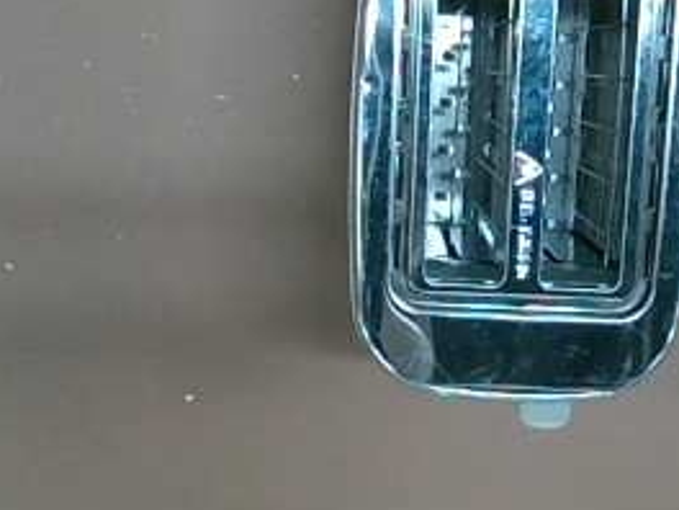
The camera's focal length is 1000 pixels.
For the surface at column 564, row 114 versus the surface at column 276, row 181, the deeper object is the surface at column 276, row 181.
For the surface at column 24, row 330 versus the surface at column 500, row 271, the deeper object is the surface at column 24, row 330.
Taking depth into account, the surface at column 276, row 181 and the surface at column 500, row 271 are 21 centimetres apart.
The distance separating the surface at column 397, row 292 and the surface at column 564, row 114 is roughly 12 centimetres.
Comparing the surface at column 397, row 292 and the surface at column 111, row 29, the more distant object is the surface at column 111, row 29.
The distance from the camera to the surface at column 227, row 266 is 63 centimetres.
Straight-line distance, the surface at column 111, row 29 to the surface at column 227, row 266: 16 centimetres.
